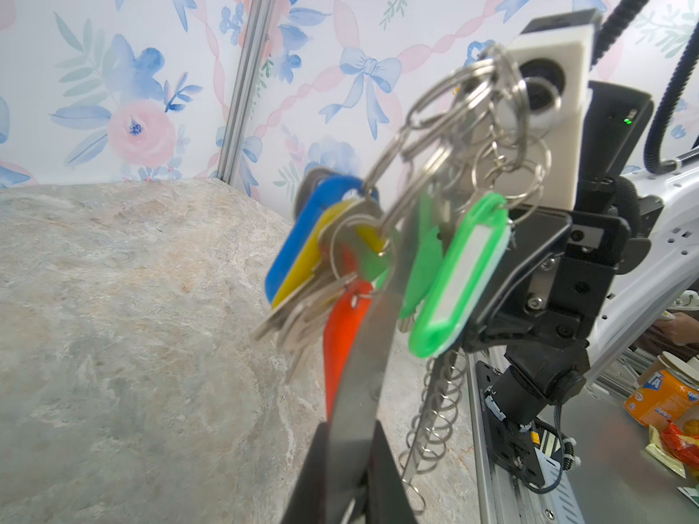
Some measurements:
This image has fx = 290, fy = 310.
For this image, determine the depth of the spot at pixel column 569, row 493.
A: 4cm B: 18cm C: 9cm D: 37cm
D
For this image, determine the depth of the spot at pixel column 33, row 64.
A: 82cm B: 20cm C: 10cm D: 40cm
D
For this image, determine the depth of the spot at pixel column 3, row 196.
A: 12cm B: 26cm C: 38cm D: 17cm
C
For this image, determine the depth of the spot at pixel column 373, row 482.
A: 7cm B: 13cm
A
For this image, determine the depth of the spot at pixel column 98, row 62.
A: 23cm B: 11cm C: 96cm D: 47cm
D
